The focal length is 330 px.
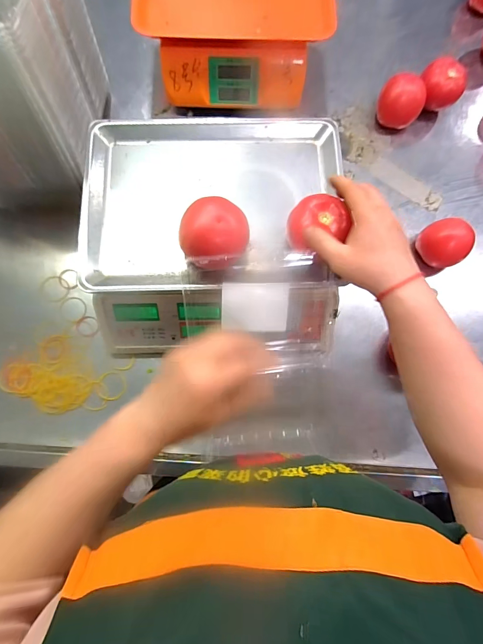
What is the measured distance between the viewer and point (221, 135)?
0.457 meters

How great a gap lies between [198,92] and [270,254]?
0.330m

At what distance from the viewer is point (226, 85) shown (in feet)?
1.770

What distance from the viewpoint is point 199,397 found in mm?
262

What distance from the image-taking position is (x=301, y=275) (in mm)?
428

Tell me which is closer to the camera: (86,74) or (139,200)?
(139,200)

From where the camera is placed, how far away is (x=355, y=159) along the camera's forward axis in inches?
22.38

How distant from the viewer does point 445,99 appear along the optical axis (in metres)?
0.551

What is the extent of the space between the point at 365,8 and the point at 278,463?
0.833 metres

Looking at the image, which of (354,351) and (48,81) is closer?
(48,81)

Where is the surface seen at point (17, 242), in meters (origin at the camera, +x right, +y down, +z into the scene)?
(-0.361, -0.128, 0.527)

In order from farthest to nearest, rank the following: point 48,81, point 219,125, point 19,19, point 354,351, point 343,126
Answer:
point 343,126
point 354,351
point 219,125
point 48,81
point 19,19

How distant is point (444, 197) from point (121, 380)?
608 mm

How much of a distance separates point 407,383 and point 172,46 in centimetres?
57.9

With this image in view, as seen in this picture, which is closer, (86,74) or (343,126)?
(86,74)

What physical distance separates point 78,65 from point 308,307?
46.1cm

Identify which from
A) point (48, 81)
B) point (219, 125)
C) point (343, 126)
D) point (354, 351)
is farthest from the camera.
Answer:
point (343, 126)

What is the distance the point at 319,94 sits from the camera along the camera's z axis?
0.594 m

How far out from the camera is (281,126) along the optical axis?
451mm

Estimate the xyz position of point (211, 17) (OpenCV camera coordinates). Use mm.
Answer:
(-45, -458, 490)

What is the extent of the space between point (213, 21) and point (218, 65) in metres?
0.053

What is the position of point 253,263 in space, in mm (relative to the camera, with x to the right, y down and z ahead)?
(16, -76, 427)

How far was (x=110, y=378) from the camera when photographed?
0.473m
